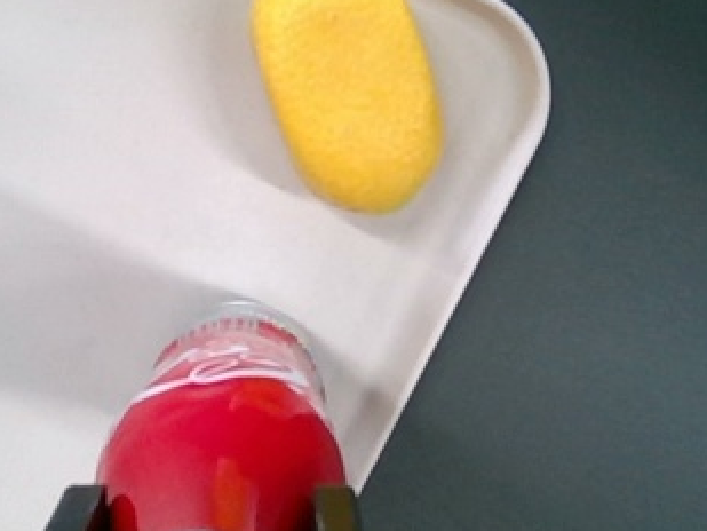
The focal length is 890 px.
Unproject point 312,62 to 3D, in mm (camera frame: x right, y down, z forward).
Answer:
(-11, -55, 239)

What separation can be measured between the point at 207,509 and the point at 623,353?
0.214 m

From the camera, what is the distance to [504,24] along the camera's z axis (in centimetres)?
28.3

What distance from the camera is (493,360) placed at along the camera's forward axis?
1.016 feet

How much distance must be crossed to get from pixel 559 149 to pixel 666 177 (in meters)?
0.038

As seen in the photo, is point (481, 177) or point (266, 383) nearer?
point (266, 383)

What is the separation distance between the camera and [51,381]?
0.293 metres

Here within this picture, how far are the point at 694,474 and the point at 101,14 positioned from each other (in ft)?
0.841

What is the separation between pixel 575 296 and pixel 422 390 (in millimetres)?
61

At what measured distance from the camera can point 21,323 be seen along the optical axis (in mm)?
289

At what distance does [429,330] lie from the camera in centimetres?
30.3

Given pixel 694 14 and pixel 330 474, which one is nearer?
pixel 330 474

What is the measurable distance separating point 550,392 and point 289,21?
0.518 feet

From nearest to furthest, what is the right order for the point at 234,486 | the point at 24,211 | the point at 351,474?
the point at 234,486
the point at 24,211
the point at 351,474

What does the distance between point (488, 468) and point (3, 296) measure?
0.177 m

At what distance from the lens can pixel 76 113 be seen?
0.915 feet

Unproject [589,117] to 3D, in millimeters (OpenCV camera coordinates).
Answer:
(77, -49, 298)

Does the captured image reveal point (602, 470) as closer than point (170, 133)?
No

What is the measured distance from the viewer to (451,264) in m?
0.300

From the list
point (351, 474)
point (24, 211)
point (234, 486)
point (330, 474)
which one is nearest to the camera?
point (234, 486)

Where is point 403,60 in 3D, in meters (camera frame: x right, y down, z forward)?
(0.013, -0.056, 0.243)

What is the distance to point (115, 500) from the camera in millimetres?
142

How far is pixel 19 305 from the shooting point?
288mm
